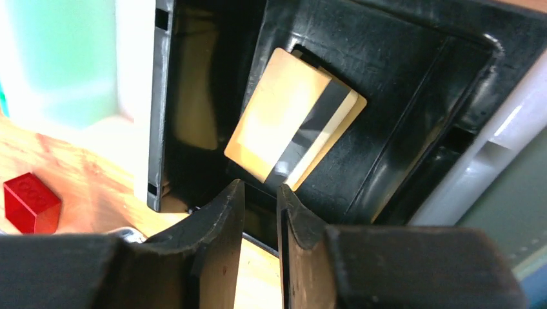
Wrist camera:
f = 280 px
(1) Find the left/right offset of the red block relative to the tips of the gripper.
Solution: 317 millimetres left
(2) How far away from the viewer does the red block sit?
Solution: 369 millimetres
